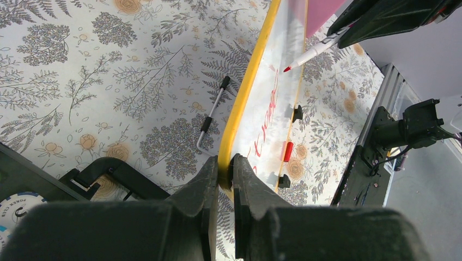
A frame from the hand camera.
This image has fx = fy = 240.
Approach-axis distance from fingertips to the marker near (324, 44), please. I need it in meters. Projected onto the approach axis, the distance from the fingertips to the marker near (324, 44) comes to 0.127 m.
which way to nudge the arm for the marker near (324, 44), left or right For alignment with the marker near (324, 44), the direction of travel is right.
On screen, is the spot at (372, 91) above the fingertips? Yes.
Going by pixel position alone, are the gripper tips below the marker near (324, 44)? Yes.
